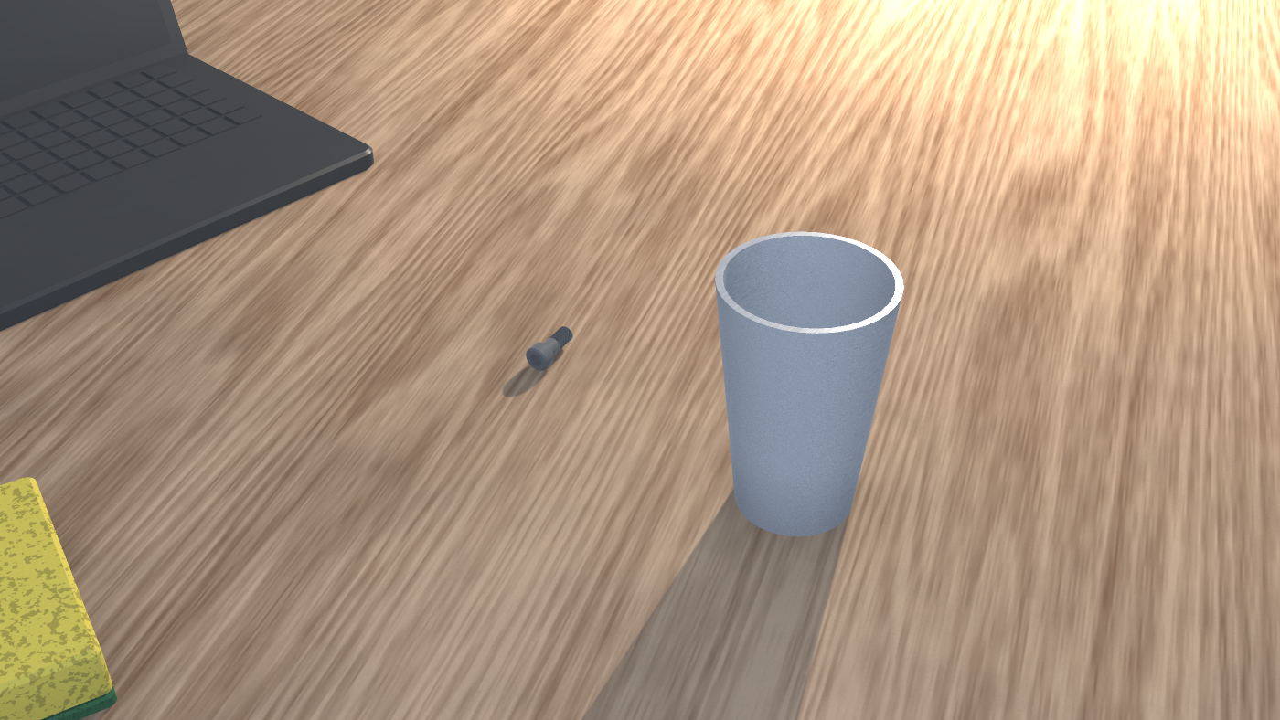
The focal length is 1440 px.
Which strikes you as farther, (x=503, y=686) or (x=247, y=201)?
(x=247, y=201)

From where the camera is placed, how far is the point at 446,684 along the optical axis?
52.4 cm

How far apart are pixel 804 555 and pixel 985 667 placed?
8.6 centimetres

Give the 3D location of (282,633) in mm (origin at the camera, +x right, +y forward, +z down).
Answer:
(-136, 545, 104)

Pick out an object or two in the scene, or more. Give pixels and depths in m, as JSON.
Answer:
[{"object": "cup", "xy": [803, 373], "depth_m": 0.527}]

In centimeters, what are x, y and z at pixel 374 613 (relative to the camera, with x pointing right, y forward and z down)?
(-10.2, 55.3, 9.8)

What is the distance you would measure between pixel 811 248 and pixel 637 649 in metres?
0.171

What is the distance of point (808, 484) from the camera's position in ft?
1.857

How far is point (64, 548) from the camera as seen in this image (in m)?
0.584

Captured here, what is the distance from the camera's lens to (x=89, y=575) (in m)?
0.572

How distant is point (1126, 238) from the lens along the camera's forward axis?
2.537 ft

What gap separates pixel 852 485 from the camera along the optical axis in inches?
22.92

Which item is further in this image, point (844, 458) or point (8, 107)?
point (8, 107)

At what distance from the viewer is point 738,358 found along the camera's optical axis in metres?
0.541

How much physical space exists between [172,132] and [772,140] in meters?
0.359

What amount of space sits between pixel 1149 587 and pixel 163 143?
0.598m

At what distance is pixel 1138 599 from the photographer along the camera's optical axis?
0.556 m

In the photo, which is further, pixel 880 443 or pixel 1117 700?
pixel 880 443
